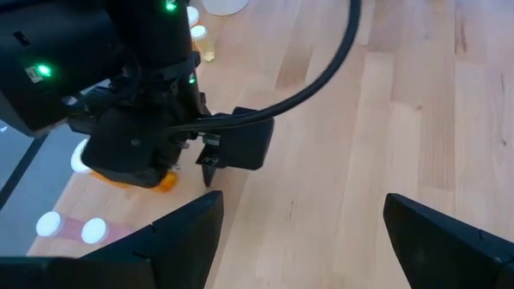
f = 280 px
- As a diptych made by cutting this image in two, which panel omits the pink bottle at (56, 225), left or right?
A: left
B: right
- B
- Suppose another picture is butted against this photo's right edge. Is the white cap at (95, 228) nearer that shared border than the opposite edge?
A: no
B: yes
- A
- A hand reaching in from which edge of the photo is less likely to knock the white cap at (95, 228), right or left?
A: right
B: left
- A
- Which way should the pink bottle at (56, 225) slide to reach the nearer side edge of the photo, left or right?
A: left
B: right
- A
